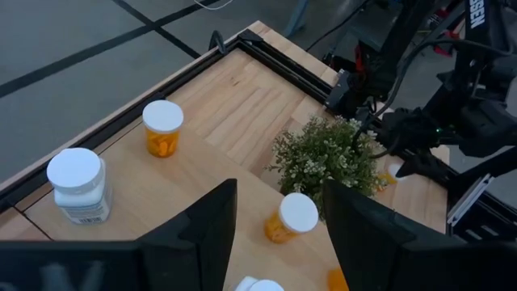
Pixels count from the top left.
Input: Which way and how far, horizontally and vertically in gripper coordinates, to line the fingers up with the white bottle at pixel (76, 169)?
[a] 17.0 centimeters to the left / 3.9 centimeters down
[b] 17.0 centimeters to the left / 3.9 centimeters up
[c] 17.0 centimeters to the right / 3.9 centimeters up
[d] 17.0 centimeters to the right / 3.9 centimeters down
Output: a
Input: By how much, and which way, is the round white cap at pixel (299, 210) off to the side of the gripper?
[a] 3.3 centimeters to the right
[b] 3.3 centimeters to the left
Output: a
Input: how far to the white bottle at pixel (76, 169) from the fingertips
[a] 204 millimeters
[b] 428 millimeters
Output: a
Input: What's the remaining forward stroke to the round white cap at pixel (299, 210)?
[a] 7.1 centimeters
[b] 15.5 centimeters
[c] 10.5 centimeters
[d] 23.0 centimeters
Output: b
